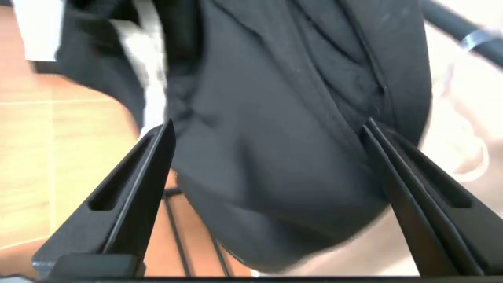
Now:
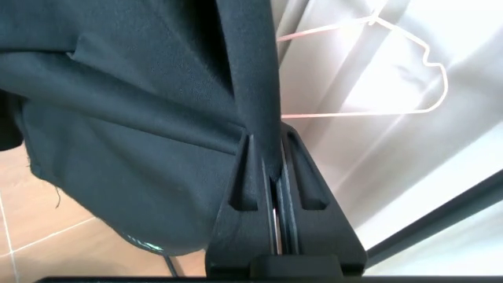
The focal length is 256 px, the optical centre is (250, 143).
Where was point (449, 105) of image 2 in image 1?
[491, 174]
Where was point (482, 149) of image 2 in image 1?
out of view
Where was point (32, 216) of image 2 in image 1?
[76, 203]
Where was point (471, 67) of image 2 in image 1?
out of view
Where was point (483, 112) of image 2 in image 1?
out of view
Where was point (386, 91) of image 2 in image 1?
[428, 149]
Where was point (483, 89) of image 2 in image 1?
out of view
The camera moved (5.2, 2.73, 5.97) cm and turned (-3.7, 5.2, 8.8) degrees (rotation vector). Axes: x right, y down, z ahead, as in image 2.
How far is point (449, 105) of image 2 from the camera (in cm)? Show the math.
In image 1: (491, 174)
Lens distortion: too large to triangulate
Depth by eye: about 44.7 cm
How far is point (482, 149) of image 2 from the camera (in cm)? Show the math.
In image 1: out of view, so can't triangulate
Depth by eye: about 42.3 cm
